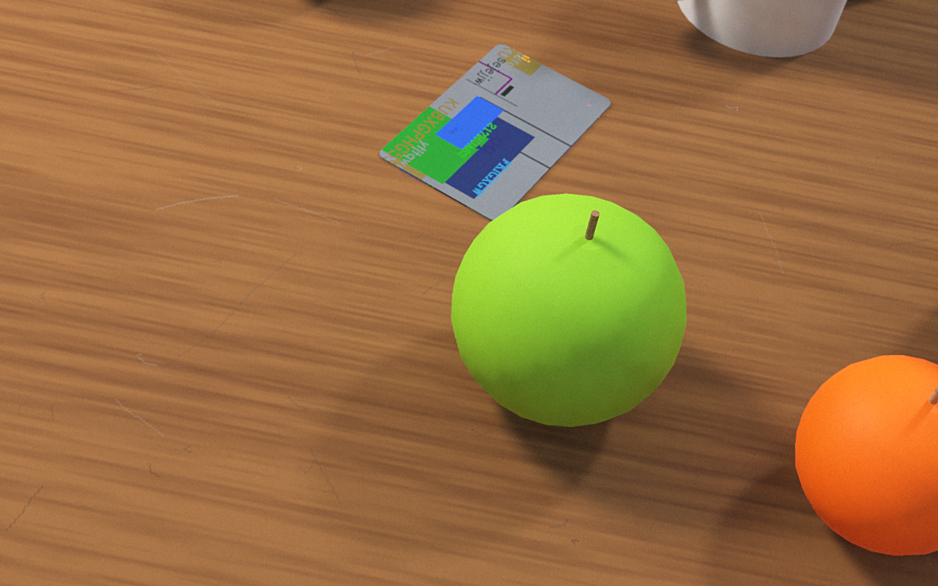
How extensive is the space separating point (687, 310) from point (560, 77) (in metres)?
0.123

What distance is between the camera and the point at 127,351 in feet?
1.426

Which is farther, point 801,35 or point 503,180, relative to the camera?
point 801,35

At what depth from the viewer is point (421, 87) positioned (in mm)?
534

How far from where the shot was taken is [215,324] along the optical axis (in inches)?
17.56

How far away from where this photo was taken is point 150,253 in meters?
0.462

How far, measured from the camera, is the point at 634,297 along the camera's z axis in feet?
1.291

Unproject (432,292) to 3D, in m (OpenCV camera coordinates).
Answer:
(-0.012, 0.000, 0.466)

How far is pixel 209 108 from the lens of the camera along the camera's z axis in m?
0.511

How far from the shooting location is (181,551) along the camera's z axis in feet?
1.285

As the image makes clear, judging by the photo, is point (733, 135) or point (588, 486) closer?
point (588, 486)

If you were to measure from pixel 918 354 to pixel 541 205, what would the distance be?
0.157 metres

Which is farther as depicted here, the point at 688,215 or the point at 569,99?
the point at 569,99

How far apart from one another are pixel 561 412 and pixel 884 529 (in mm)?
98

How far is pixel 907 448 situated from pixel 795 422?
0.068m

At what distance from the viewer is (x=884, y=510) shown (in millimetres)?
387

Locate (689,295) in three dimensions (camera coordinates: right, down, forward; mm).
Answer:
(78, 1, 480)

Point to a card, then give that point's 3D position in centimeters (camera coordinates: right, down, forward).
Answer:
(495, 131), at (1.0, -6.2, 52.1)
